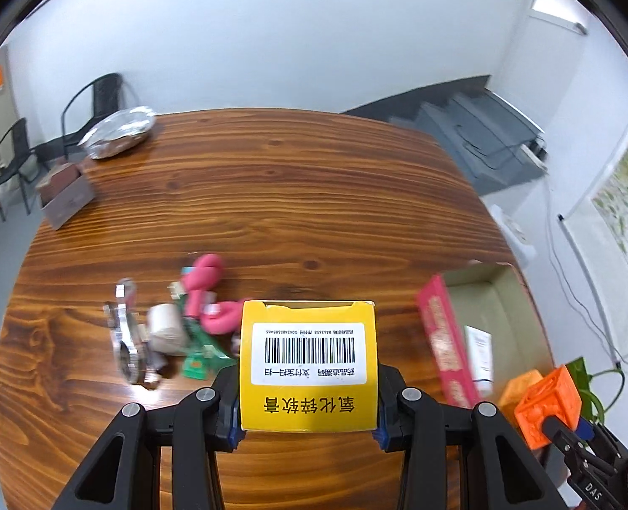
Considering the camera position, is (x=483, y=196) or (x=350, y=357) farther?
(x=483, y=196)

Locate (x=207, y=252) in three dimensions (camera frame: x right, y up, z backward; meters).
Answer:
(-0.139, 0.006, -0.317)

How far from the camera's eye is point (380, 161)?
0.522 metres

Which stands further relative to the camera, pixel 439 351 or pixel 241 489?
pixel 439 351

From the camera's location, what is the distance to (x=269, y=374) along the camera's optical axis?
0.238 feet

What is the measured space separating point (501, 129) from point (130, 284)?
6.023ft

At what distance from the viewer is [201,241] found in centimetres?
32.5

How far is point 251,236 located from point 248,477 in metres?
0.289

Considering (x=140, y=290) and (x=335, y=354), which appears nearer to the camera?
(x=335, y=354)

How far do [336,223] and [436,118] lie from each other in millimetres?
1625

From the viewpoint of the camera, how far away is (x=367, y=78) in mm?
1476

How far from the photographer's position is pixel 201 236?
33.1 cm

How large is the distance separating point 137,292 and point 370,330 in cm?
30.2

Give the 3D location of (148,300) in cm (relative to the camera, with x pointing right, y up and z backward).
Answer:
(-19.9, -5.0, -26.3)

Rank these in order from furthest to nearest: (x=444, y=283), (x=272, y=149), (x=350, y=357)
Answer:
(x=272, y=149)
(x=444, y=283)
(x=350, y=357)

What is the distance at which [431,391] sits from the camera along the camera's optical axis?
0.249m

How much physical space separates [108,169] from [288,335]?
576 mm

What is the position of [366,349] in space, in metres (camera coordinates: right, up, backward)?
(0.017, -0.029, -0.076)

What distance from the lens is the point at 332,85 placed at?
1525mm

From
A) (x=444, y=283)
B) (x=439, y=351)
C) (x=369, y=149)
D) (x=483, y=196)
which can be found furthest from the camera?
(x=483, y=196)

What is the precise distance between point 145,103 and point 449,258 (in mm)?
2173

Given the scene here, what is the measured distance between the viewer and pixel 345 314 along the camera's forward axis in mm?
82

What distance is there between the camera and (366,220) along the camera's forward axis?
0.398 meters
